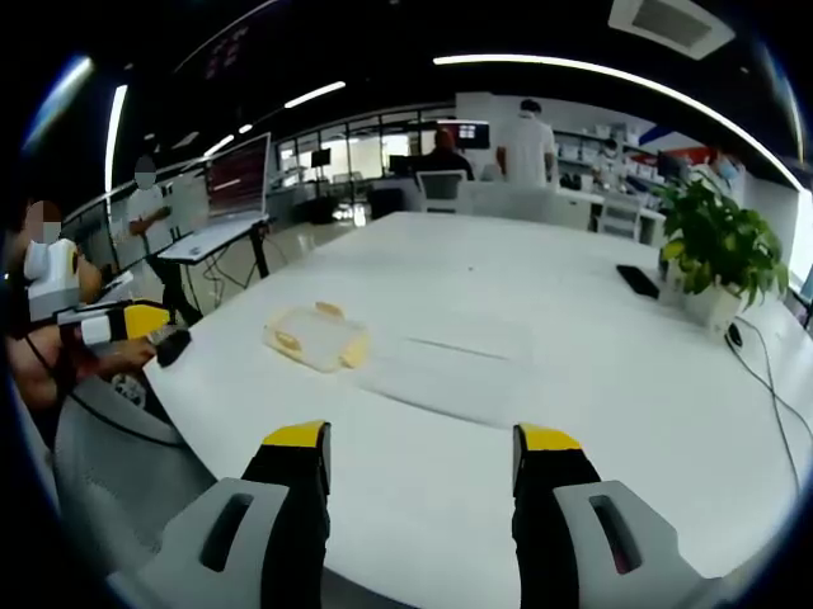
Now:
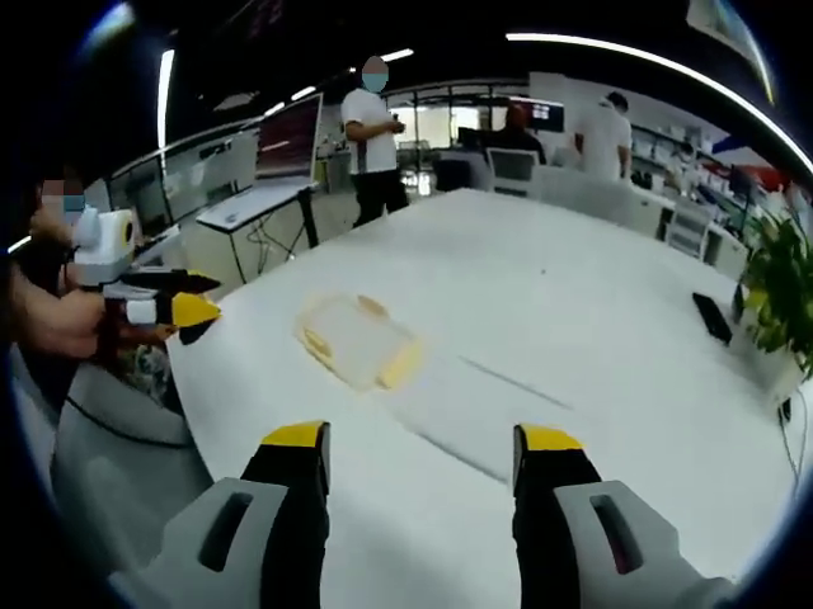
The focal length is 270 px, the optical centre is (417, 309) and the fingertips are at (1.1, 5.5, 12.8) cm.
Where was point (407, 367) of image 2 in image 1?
[368, 350]
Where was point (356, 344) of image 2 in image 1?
[319, 340]
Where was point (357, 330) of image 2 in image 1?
[319, 329]
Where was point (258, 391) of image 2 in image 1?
[240, 391]
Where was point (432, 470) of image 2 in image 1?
[402, 420]
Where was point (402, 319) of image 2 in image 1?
[357, 318]
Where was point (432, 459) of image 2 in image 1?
[401, 413]
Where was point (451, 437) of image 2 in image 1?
[418, 397]
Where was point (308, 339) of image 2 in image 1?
[278, 340]
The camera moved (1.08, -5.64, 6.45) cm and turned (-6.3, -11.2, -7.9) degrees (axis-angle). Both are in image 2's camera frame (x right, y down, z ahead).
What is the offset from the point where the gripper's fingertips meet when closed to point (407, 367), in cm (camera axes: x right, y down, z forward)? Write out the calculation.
In image 1: (368, 350)
Lens distortion: small
With the camera's turn undone = (368, 350) rotated by (6.3, 11.2, 7.9) degrees = (418, 316)
Disparity in y = 316 - 367 = -51 px
Pixels from centre = 316 - 309 = 7 px
Depth = (focal length * move down - pixels from centre * move ahead) / disparity = (270 * (-5.64) - 7 * 6.45) / (-51) = (-1522.8 - 45.15) / (-51) = -1567.95 / (-51) = 30.7 cm
Right of the camera = (x - centre x) * depth / focal length = (407 - 417) * 30.7 / 270 = -1.1 cm
Down from the camera = (y - centre y) * depth / focal length = (367 - 309) * 30.7 / 270 = 6.6 cm
Offset = (right, down, depth) - fingertips = (-1.1, 6.6, 30.7) - (1.1, 5.5, 12.8) = (-2.2, 1.1, 17.9) cm
Is that point where the fingertips would close? no
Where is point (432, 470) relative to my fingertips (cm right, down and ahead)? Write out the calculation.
In image 1: (402, 420)
Lens distortion: too large to triangulate
Depth ≈ 21.0 cm
Right of the camera ≈ 1.4 cm
Down from the camera ≈ 14.4 cm
Offset = (right, down, depth) - fingertips = (1.4, 14.4, 21.0) - (1.1, 5.5, 12.8) = (0.3, 8.9, 8.2) cm
Is that point where the fingertips would close? no
